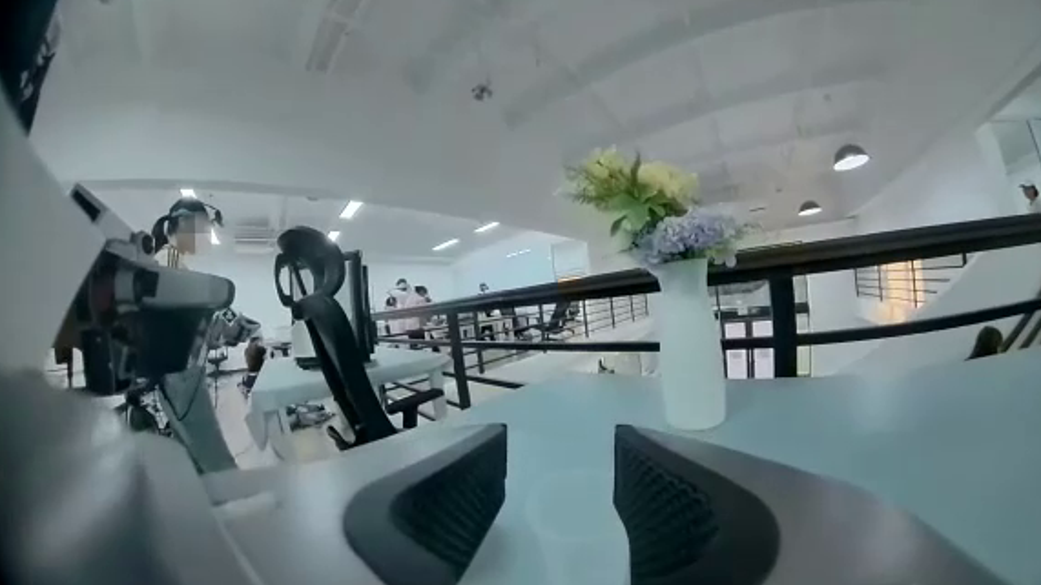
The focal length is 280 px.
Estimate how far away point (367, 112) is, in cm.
217.3
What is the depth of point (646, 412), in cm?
44.1
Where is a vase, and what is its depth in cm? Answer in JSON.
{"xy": [690, 328], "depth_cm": 36.7}
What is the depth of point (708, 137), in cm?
387.8
